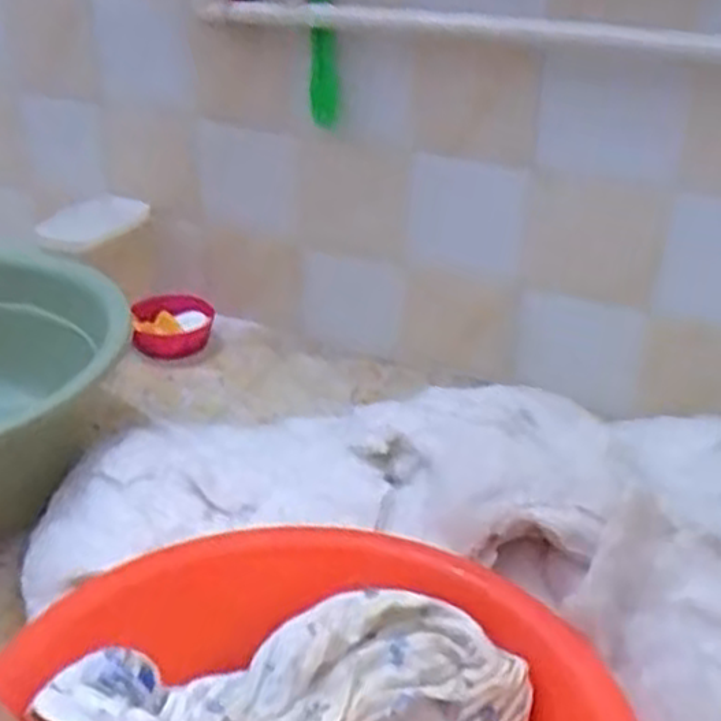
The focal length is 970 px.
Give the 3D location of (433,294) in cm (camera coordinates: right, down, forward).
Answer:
(8.6, -7.9, 116.6)

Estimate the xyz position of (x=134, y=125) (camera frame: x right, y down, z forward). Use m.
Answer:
(-0.287, -0.299, 1.219)

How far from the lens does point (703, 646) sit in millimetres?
638

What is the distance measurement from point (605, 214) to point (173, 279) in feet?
1.849

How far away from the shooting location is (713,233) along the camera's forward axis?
114.4cm

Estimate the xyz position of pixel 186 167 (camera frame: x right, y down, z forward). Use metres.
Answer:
(-0.223, -0.248, 1.235)

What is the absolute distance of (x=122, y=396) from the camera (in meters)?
1.132

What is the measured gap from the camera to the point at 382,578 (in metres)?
0.726

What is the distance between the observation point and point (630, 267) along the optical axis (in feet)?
4.254

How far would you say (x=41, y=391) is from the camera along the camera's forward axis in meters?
1.074

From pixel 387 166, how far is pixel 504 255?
0.431 meters

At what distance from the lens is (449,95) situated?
119.6cm

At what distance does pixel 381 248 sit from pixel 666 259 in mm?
367

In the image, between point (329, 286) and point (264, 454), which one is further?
point (329, 286)

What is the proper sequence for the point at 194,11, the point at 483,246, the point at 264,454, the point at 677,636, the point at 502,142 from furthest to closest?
1. the point at 483,246
2. the point at 502,142
3. the point at 194,11
4. the point at 264,454
5. the point at 677,636

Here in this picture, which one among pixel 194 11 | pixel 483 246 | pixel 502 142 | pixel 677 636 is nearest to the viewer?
pixel 677 636

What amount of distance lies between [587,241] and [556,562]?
654mm

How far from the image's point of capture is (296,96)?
109.8 centimetres

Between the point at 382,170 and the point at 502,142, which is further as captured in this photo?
the point at 502,142

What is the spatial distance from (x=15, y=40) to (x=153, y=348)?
0.448 m

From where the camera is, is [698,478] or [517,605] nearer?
[517,605]

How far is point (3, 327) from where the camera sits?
1.096 metres

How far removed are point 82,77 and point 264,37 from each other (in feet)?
0.992
